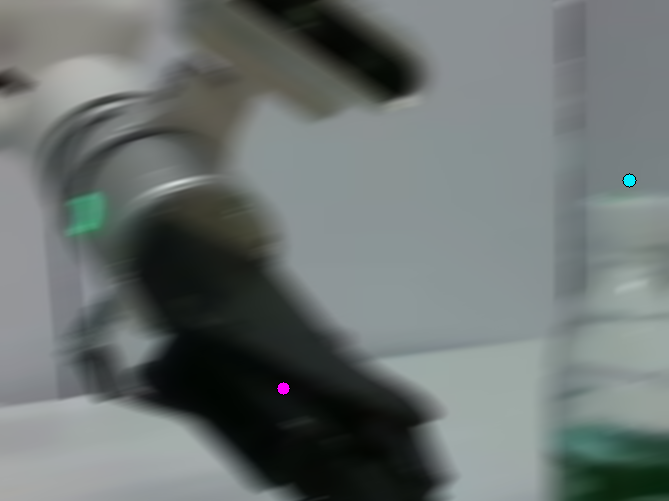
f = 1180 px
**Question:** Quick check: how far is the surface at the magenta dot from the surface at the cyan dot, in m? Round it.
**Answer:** 0.59 metres

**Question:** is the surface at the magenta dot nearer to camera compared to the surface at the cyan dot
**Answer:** yes

